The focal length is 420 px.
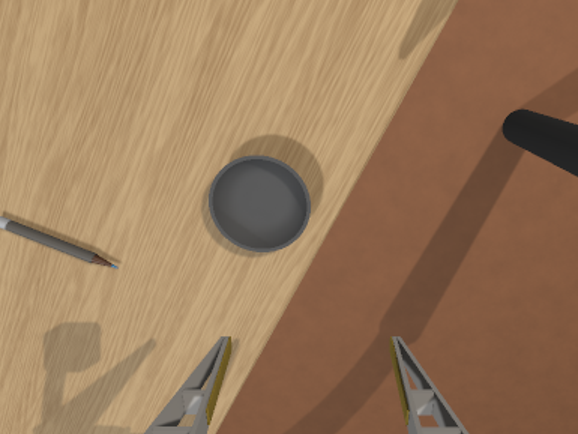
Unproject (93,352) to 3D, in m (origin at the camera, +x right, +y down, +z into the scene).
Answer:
(-0.180, 0.125, 0.412)

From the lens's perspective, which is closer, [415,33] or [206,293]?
[415,33]

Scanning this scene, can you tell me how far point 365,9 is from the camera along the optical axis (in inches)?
10.91

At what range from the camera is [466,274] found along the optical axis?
1.222 metres

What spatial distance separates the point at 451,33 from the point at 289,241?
911 millimetres

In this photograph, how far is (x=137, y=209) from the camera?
353mm

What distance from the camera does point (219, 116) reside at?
0.316 metres

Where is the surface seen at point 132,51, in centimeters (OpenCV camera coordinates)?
(-11.1, -11.9, 30.7)

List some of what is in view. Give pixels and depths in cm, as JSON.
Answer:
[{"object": "pen", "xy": [50, 241], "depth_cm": 36.4}, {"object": "bowl", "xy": [258, 203], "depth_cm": 33.3}]

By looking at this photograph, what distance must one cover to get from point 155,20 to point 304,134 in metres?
0.130

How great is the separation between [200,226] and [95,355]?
0.173 meters

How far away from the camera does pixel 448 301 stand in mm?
1261

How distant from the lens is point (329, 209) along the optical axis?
0.332m

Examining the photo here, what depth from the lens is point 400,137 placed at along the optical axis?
3.616 feet

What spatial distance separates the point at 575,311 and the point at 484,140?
617 mm

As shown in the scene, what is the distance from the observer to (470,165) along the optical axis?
3.627 ft
